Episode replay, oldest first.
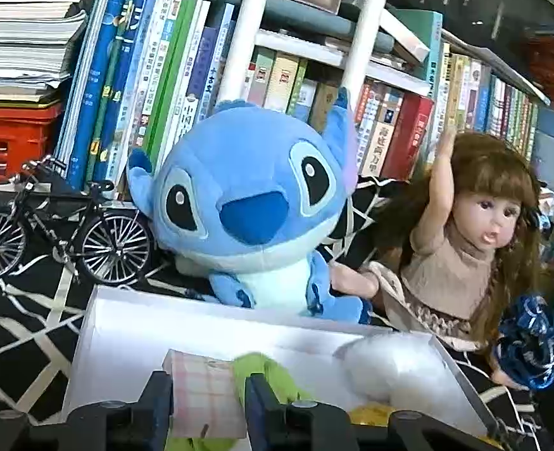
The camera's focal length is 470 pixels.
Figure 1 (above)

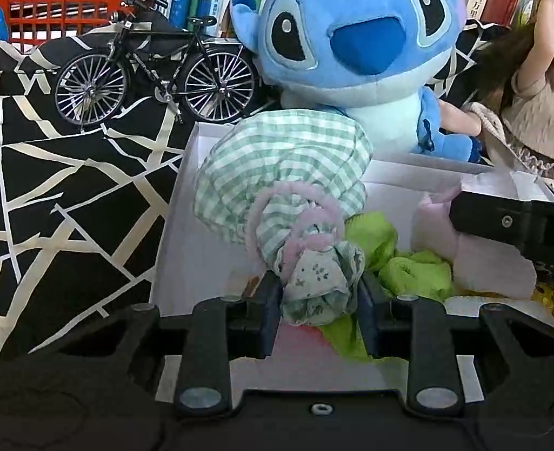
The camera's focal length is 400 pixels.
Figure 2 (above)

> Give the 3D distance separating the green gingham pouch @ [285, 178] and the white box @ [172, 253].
About 7.4 cm.
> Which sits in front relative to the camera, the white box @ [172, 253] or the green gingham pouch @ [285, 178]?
The green gingham pouch.
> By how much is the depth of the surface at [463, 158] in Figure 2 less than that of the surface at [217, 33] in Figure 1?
10.9 cm.
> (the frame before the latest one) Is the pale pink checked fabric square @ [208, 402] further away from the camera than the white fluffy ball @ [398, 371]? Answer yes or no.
No.
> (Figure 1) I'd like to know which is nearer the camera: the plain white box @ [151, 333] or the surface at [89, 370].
The surface at [89, 370].
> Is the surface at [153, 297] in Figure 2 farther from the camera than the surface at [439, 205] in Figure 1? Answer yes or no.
No.
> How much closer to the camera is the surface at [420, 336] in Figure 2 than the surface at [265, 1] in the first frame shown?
31.1 cm.
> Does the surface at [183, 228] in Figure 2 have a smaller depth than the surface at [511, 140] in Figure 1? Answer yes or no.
Yes.
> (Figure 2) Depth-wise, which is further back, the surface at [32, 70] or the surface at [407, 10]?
The surface at [32, 70].
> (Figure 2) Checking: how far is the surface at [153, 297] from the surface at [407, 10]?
About 21.2 cm.
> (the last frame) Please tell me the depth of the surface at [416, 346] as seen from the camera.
About 7.7 cm.
